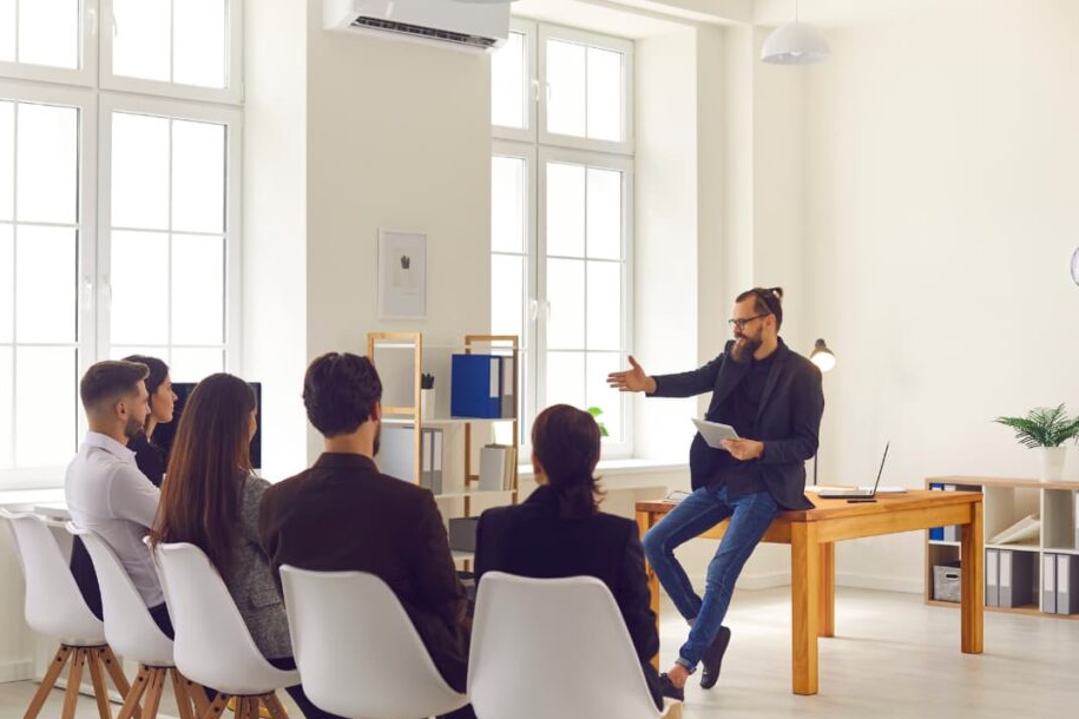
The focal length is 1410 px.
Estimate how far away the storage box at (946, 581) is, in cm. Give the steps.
Endpoints: (946, 564), (946, 602)
Real size ≈ 19.9 cm
Size in the image = 602 - 564 = 38 px
Depth = focal length · real size / size in the image = 1410 · 19.9 / 38 = 738.4 cm
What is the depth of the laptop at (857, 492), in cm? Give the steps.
Endpoints: (817, 495), (889, 443)
Real size ≈ 37.2 cm
Size in the image = √((889 - 817)² + (495 - 443)²) = 89 px
Depth = focal length · real size / size in the image = 1410 · 37.2 / 89 = 589.3 cm
